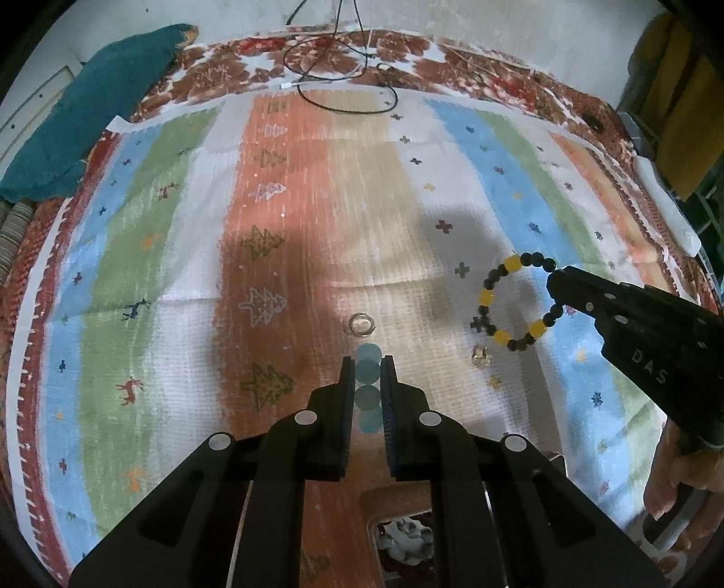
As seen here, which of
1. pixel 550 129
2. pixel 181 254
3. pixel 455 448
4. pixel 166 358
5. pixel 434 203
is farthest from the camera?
pixel 550 129

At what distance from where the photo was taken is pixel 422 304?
9.62 inches

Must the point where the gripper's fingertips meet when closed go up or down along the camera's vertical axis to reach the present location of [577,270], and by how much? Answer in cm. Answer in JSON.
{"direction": "up", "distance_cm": 5.3}

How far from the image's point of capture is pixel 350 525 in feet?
0.51

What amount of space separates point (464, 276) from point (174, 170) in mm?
386

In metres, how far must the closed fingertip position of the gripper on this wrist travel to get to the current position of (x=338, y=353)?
0.09

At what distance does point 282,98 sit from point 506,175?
0.39 meters

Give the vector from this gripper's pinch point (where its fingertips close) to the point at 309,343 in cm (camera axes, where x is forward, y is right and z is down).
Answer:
(8.6, -4.5, 0.0)

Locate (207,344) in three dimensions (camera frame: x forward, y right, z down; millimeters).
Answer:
(198, -129, 37)

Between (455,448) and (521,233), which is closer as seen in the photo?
(455,448)

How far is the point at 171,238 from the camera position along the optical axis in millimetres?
237

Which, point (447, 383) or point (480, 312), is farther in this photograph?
point (480, 312)

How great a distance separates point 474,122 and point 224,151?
1.427ft

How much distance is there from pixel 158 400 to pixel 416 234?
0.946ft

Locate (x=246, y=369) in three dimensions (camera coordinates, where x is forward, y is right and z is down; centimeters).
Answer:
(19.6, -9.3, 5.5)

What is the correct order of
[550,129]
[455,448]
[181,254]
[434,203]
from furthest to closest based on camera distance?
[550,129], [434,203], [181,254], [455,448]

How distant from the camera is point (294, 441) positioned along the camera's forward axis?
0.07 meters

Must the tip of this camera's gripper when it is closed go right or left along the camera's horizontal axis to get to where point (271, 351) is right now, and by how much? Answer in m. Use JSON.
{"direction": "left", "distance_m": 0.074}

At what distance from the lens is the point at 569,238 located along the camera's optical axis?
31.7 centimetres

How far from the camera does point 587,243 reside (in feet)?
1.06

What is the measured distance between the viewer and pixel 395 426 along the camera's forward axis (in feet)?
0.24

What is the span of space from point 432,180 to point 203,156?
305 mm

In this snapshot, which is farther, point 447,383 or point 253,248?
point 253,248

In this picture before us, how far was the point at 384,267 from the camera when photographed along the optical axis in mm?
256

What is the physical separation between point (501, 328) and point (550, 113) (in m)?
0.75

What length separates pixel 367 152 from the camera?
0.33 metres

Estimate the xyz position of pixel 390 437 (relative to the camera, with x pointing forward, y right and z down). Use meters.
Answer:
(0.073, 0.007, 0.040)
